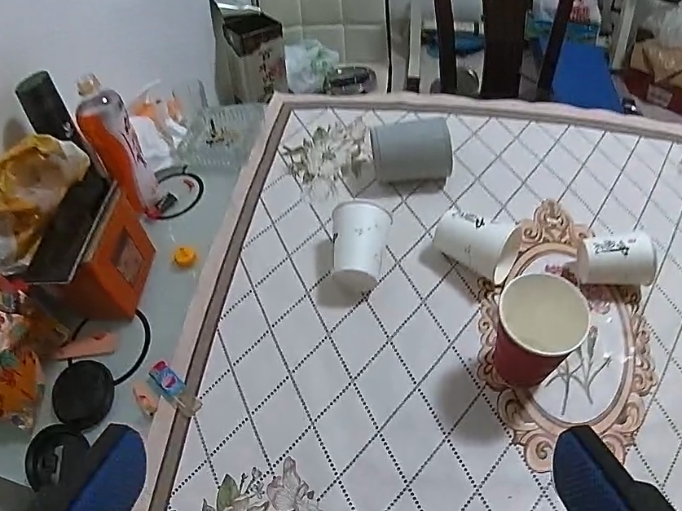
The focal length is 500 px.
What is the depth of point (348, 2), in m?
1.329
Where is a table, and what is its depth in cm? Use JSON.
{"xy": [358, 463], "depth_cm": 46.6}
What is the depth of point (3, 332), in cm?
47.2
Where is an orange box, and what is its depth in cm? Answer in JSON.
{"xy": [111, 263], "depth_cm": 53.9}
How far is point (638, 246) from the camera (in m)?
0.511
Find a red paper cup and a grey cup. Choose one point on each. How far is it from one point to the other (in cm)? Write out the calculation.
Red paper cup: pixel (534, 333), depth ≈ 42.8 cm
Grey cup: pixel (411, 149), depth ≈ 63.2 cm
Difference across the image ≈ 23.4 cm
Depth difference = 63.2 - 42.8 = 20.4 cm
Distance = sqrt(difference across the image^2 + depth difference^2) = sqrt(23.4^2 + 20.4^2) = 31.0 cm
